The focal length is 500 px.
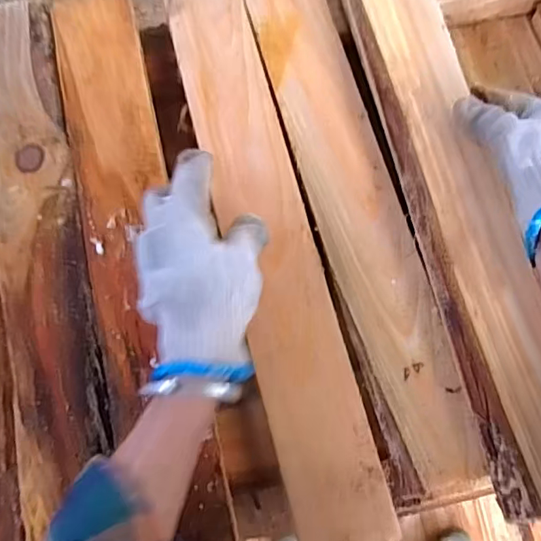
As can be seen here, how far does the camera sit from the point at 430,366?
36.6cm

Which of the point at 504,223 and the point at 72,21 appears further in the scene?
the point at 72,21

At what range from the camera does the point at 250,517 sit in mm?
369

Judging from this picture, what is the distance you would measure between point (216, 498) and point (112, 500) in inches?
3.82

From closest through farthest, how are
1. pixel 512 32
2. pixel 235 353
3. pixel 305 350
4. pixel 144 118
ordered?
pixel 235 353 → pixel 305 350 → pixel 144 118 → pixel 512 32

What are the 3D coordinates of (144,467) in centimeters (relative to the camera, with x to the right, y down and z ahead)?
(-7.2, 11.4, 28.2)

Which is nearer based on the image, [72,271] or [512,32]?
[72,271]

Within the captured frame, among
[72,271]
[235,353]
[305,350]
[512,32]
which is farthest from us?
[512,32]

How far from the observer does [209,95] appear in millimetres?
459

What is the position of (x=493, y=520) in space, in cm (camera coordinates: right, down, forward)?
(52.2, 58.3, 107.8)

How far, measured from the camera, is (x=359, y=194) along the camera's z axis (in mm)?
422

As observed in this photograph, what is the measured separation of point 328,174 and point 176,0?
0.721 ft

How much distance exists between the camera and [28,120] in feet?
1.527

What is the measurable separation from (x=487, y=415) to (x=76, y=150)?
0.391m

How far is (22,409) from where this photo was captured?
0.375 meters

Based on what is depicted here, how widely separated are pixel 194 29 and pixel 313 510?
420 mm

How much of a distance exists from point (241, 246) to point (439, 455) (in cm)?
20.6

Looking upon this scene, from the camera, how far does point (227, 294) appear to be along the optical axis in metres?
0.308

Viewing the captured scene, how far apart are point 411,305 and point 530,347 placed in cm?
9.0

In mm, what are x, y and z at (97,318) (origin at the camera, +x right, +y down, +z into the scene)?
(-133, 39, 399)

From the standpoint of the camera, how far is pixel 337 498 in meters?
0.334

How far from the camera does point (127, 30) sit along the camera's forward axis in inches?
19.38

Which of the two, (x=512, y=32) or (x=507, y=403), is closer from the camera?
(x=507, y=403)
